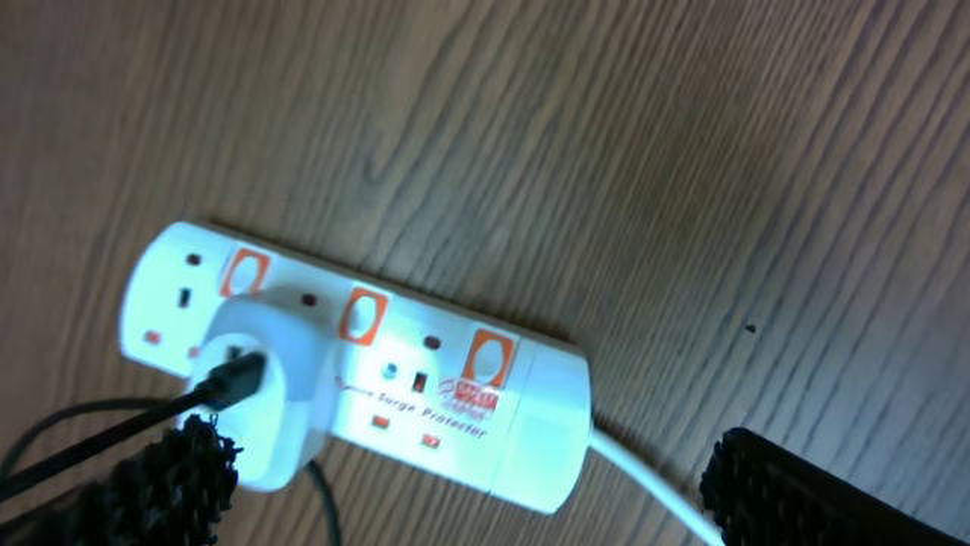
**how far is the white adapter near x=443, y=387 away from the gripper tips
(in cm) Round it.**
That's about 10 cm.

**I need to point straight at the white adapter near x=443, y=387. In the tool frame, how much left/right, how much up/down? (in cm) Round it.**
Move 2 cm to the left and 5 cm down.

